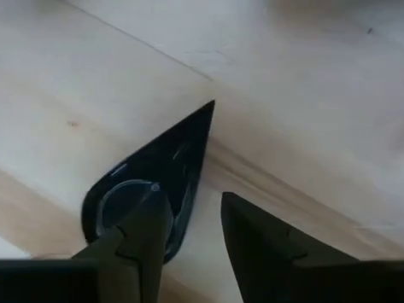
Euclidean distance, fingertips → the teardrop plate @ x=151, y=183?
26 mm
